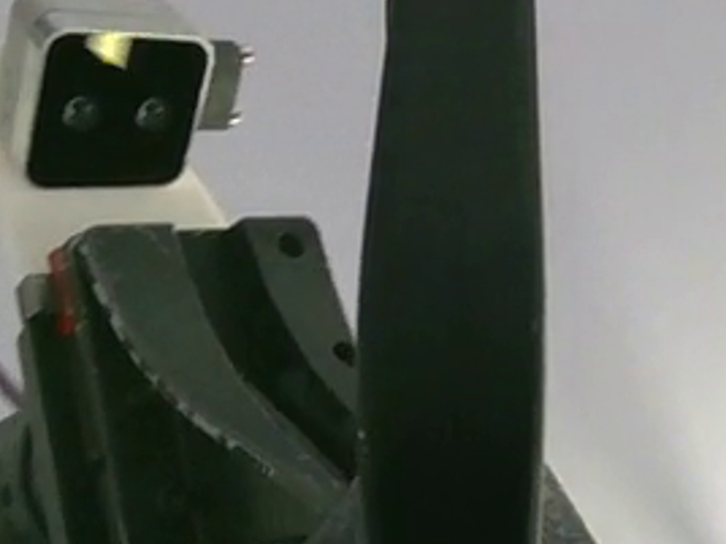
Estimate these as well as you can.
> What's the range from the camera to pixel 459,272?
Approx. 77 mm
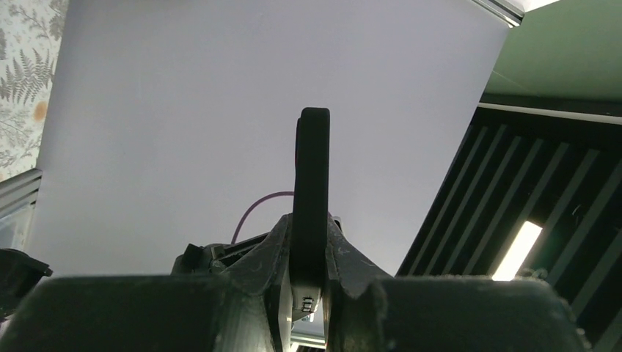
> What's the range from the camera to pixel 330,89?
Approx. 752 mm
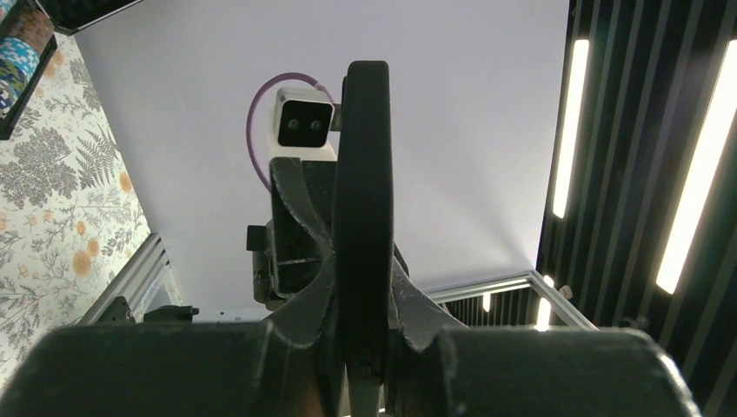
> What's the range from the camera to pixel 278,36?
Approx. 711 mm
